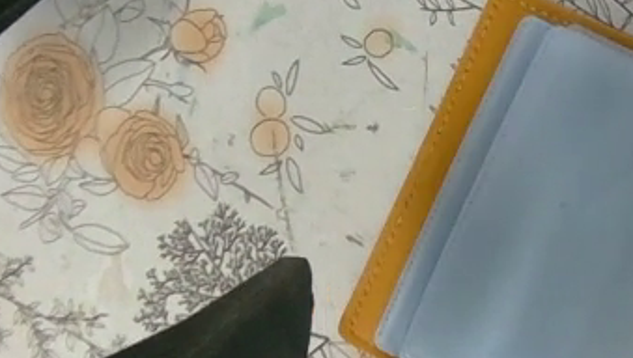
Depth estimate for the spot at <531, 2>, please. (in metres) 0.197 metres.
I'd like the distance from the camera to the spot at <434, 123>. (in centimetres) 20.8 centimetres.
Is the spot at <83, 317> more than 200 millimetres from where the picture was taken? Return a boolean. True
